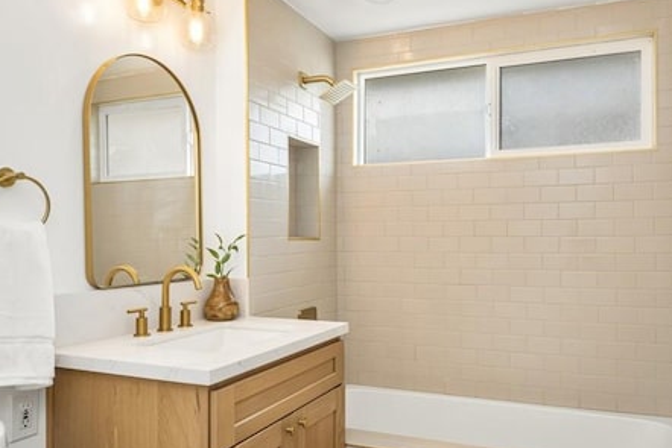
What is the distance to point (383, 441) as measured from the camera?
2104 millimetres

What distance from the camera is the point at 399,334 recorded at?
3059 mm

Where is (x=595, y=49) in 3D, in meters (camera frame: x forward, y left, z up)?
(2.71, -1.32, 0.89)

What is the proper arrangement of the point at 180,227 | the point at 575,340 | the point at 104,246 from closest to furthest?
the point at 104,246, the point at 180,227, the point at 575,340

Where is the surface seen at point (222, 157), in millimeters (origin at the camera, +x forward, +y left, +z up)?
(2447, 500, 295)

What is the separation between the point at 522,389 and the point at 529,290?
52 cm

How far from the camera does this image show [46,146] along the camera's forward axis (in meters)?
1.70

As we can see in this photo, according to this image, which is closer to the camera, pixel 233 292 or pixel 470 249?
pixel 233 292

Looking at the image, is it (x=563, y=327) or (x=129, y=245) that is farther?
(x=563, y=327)

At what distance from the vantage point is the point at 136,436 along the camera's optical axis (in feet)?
4.82

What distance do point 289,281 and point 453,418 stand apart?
1.16 meters

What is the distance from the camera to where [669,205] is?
2508mm

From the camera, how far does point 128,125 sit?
200 centimetres

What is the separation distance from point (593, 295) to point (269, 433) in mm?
1838

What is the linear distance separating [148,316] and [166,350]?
1.38 feet

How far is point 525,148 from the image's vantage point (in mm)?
2846

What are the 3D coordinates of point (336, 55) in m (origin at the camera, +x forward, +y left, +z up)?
(3.24, -0.01, 1.00)

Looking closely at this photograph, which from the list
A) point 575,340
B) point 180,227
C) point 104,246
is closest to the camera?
point 104,246

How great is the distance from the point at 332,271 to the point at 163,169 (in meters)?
1.28

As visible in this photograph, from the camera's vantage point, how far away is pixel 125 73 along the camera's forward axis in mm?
1992

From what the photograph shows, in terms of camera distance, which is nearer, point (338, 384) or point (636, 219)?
point (338, 384)

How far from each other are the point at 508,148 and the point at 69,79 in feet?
6.86

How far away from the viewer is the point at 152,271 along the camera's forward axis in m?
2.08
